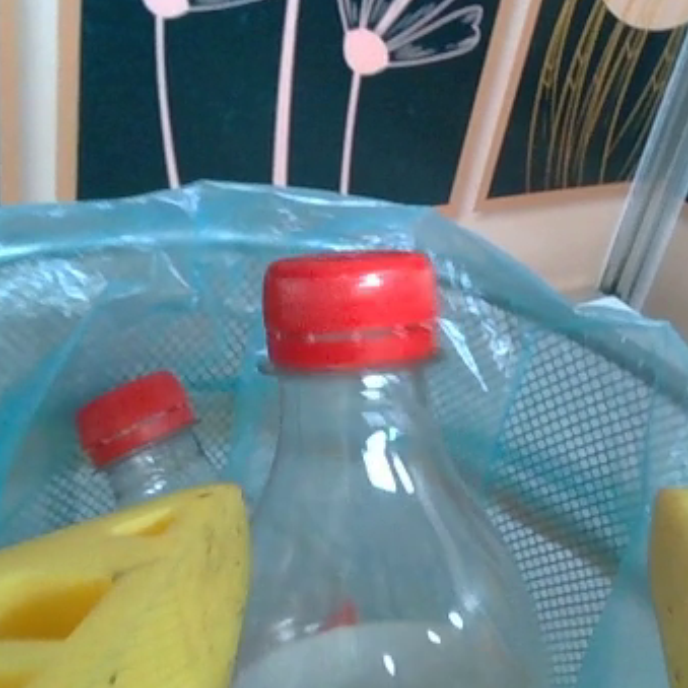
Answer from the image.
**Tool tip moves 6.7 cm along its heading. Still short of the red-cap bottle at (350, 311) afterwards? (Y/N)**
N

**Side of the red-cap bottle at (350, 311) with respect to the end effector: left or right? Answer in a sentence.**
The side of the gripper that the red-cap bottle at (350, 311) is on is the left.

